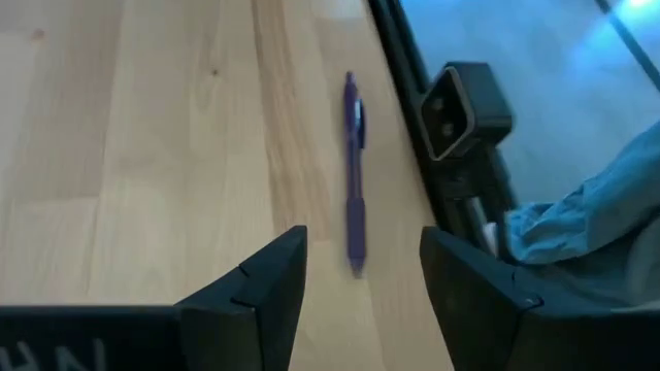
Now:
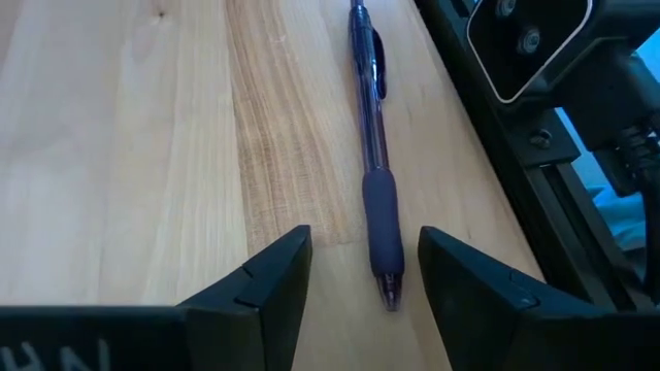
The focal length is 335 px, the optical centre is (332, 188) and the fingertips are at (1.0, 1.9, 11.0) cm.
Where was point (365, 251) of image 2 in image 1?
[344, 246]
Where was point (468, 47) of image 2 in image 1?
[420, 118]
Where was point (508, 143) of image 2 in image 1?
[436, 183]
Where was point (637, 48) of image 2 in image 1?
[499, 144]
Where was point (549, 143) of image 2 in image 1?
[460, 186]
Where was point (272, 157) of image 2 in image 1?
[290, 182]
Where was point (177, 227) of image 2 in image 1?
[231, 228]
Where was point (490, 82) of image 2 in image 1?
[429, 145]
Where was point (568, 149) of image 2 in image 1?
[471, 190]
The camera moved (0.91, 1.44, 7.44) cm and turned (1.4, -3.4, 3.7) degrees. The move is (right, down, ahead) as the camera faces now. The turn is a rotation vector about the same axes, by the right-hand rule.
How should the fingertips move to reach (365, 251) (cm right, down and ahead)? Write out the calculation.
In image 1: (344, 246)
Lens distortion: small
Without the rotation = (344, 246) rotated by (-1.4, 3.4, -3.7) degrees = (368, 253)
Shift in x = 368 - 365 = 3 px, too small to triangulate
Depth ≈ 11.0 cm
Right of the camera = (x - centre x) × depth / focal length = (365 - 332) × 11.0 / 335 = 1.1 cm
Down from the camera = (y - centre y) × depth / focal length = (251 - 188) × 11.0 / 335 = 2.1 cm
Offset = (right, down, depth) - fingertips = (1.1, 2.1, 11.0) - (1.0, 1.9, 11.0) = (0.1, 0.2, 0.0) cm
Between the fingers? yes
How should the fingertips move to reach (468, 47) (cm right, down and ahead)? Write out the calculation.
In image 1: (420, 118)
Lens distortion: small
Without the rotation = (420, 118) rotated by (-1.4, 3.4, -3.7) degrees = (437, 119)
Shift in y = 119 - 47 = 72 px
Pixels from centre = 119 - 188 = -69 px
Depth = (focal length × move down - pixels from centre × move ahead) / shift = (335 × 1.44 - (-69) × 7.44) / 72 = (482.4 - (-513.36)) / 72 = 995.76 / 72 = 13.8 cm
Right of the camera = (x - centre x) × depth / focal length = (468 - 332) × 13.8 / 335 = 5.6 cm
Down from the camera = (y - centre y) × depth / focal length = (47 - 188) × 13.8 / 335 = -5.8 cm
Offset = (right, down, depth) - fingertips = (5.6, -5.8, 13.8) - (1.0, 1.9, 11.0) = (4.6, -7.7, 2.8) cm
Between the fingers? no
